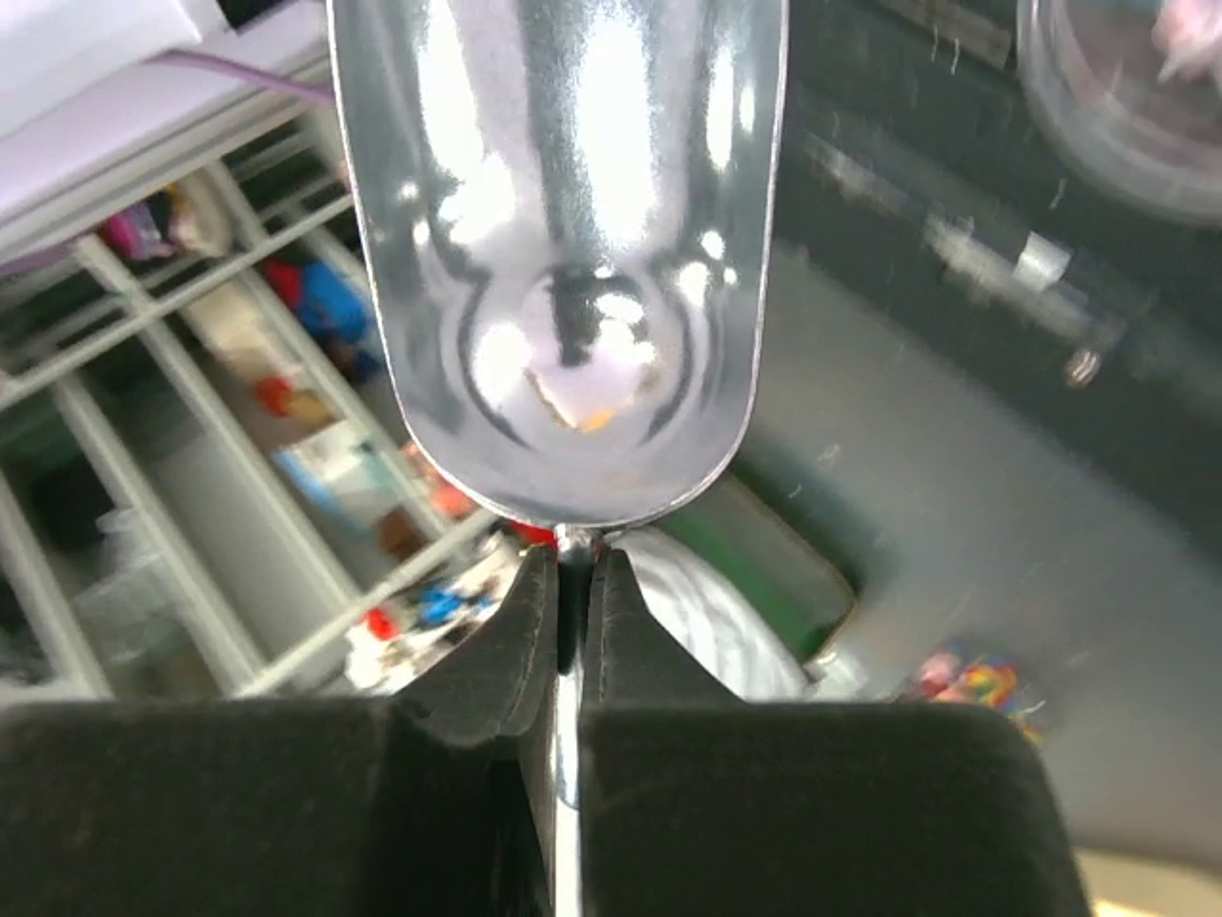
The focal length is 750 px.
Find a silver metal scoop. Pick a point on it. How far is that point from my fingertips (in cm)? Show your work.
Where the fingertips would meet: pixel (585, 562), depth ~ 14.9 cm
Silver metal scoop: pixel (562, 161), depth ~ 11.4 cm
Forward = object depth - fingertip depth = 11.4 - 14.9 = -3.5 cm
Right of the fingertips ~ -0.2 cm
Down from the fingertips ~ -6.6 cm
Straight-line distance = sqrt(forward**2 + right**2 + down**2) = sqrt((-3.5)**2 + (-0.2)**2 + (-6.6)**2) = 7.5 cm
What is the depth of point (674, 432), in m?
0.125
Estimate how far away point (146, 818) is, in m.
0.031
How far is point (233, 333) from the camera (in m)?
2.510
